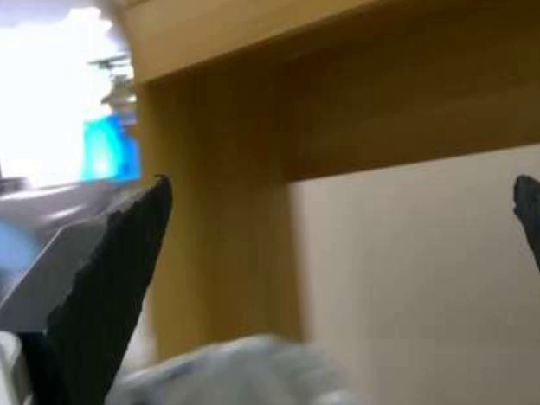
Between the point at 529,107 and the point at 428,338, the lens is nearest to the point at 529,107.
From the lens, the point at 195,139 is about 59.1 cm away.
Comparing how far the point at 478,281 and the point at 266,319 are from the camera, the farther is the point at 478,281.
